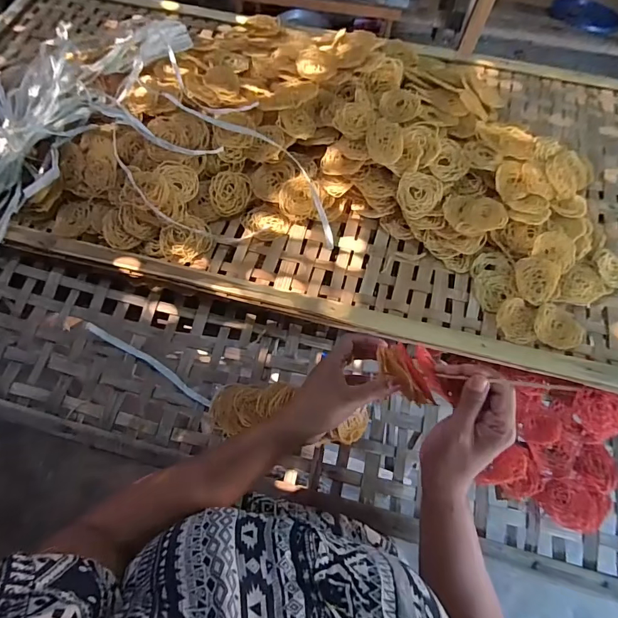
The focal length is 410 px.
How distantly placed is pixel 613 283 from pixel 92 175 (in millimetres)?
768

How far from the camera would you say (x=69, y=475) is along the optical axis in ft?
4.540

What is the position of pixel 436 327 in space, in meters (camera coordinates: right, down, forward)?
(0.172, 0.027, 0.573)

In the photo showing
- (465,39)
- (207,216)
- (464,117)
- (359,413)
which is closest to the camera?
(359,413)

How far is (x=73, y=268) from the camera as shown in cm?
59.7

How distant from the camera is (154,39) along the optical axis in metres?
0.664

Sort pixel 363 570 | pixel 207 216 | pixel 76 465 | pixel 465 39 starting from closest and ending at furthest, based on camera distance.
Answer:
pixel 363 570 < pixel 207 216 < pixel 76 465 < pixel 465 39

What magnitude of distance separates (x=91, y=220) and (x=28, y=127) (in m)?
0.168

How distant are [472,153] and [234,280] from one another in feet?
1.348

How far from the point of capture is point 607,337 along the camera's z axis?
1.958ft

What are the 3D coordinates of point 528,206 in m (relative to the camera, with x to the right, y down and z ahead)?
(0.322, -0.150, 0.642)

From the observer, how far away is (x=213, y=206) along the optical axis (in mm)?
623

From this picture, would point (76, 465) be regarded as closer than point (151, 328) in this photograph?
No

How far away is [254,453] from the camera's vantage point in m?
0.394

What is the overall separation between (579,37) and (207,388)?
2.300 m

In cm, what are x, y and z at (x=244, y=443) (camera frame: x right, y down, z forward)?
(-6.4, 13.2, 39.0)

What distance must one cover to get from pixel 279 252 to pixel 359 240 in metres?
0.123

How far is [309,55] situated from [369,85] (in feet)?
0.373

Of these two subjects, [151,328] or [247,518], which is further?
[151,328]

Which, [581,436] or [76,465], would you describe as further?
[76,465]

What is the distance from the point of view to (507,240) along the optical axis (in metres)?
0.634

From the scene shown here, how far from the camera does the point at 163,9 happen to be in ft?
2.760

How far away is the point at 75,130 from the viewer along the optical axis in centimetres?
62.2
